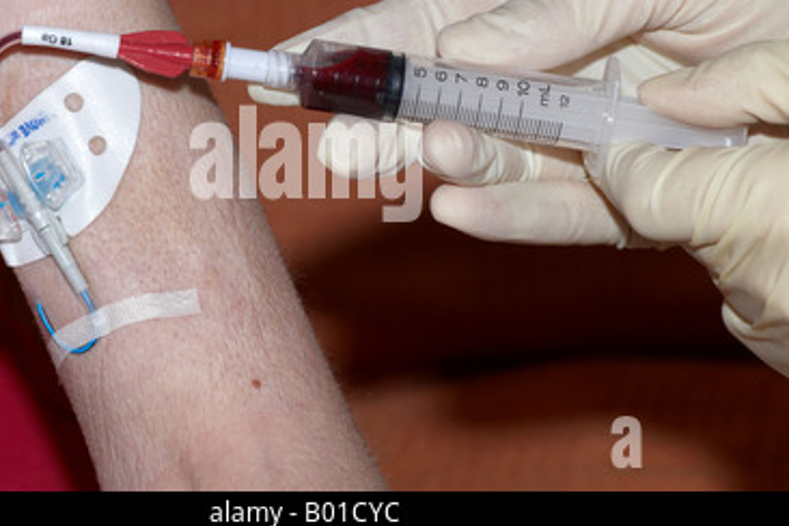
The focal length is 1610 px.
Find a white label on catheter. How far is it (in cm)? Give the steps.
Pixel: (85, 136)
Endpoints: (14, 266), (115, 65)
Size in the image = √((115 − 14)² + (266 − 65)²) = 225 px
Physical size ≈ 5.6 cm
Distance from the camera = focal length × physical size ÷ size in the image = 1610 × 5.6 ÷ 225 = 40.1 cm
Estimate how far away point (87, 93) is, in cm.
40.1
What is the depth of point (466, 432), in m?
0.591
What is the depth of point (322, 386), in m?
0.407
